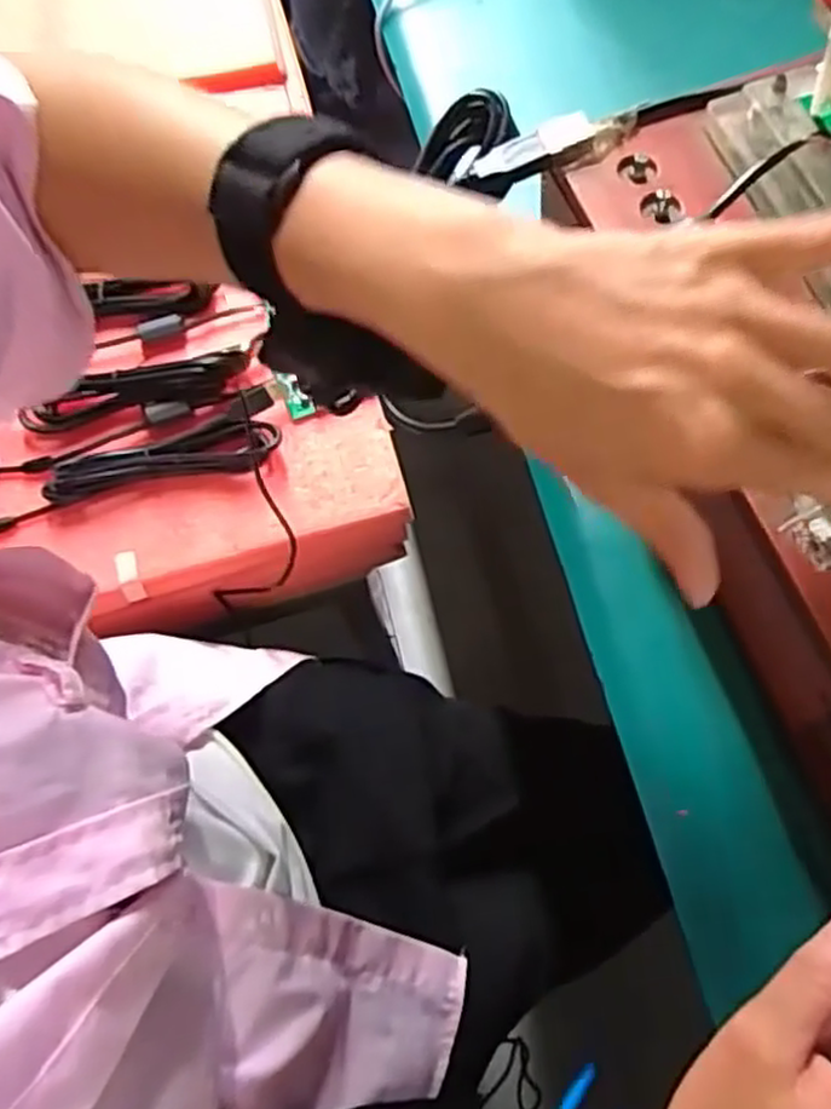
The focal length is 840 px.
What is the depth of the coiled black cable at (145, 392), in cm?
56.5
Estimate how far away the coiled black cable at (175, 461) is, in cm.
54.7
